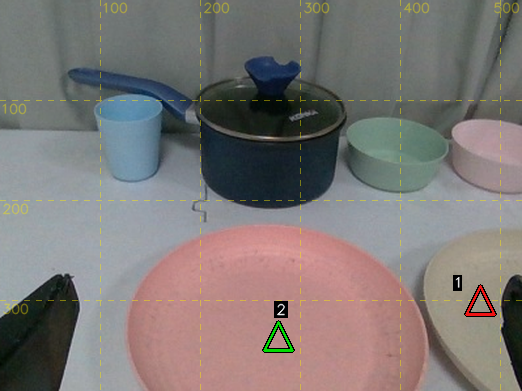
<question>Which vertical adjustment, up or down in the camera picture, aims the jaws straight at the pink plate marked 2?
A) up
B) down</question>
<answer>B</answer>
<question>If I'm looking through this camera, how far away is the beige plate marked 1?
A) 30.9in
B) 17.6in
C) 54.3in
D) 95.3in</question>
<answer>B</answer>
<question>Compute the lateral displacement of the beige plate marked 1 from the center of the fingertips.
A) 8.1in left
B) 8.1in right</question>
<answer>B</answer>
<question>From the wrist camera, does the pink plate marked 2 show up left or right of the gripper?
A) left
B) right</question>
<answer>B</answer>
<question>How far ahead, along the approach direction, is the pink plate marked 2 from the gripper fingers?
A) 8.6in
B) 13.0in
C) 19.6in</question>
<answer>A</answer>
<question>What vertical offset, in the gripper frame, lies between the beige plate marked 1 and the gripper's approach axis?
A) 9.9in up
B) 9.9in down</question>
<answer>B</answer>
